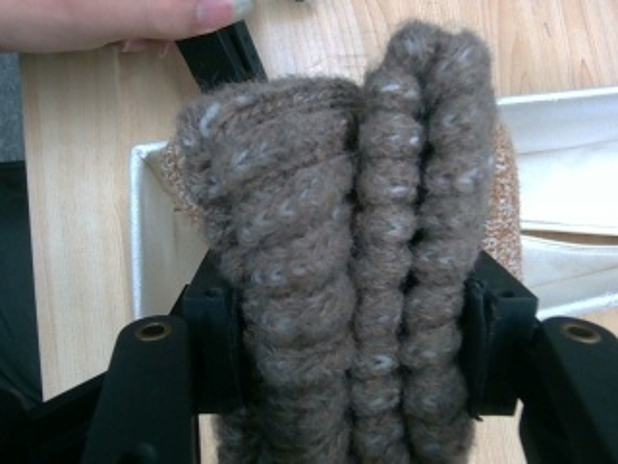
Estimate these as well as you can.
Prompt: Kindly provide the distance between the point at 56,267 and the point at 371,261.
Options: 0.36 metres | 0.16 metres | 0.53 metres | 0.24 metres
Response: 0.24 metres

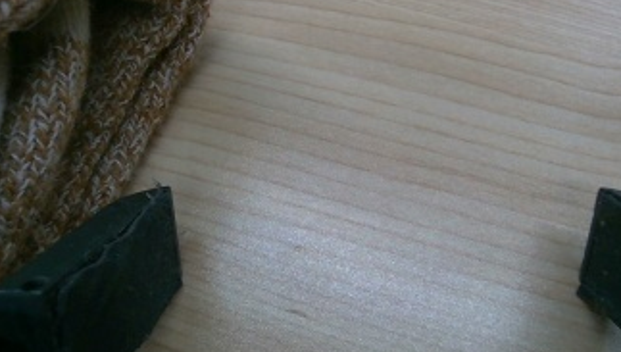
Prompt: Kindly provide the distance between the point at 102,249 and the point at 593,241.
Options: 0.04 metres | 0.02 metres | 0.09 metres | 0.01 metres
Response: 0.09 metres

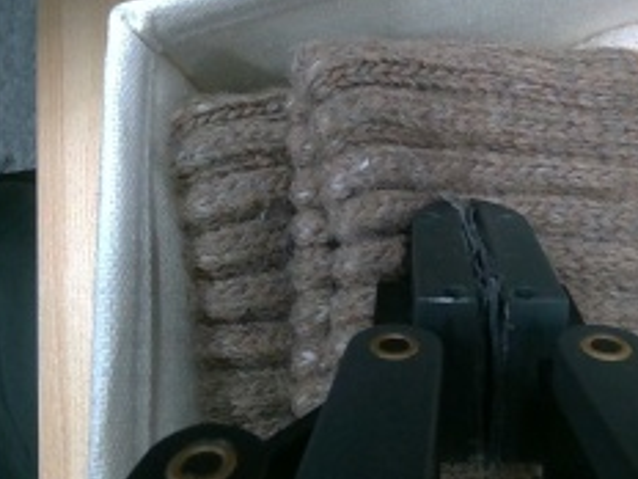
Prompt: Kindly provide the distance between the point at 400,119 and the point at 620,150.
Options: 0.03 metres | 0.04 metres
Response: 0.04 metres

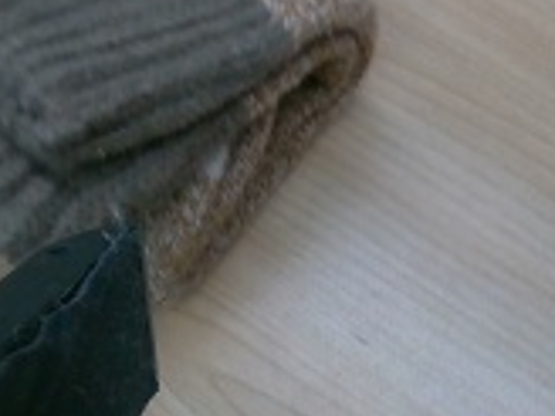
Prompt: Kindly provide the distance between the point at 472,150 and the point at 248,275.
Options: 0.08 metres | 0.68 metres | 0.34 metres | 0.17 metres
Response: 0.08 metres

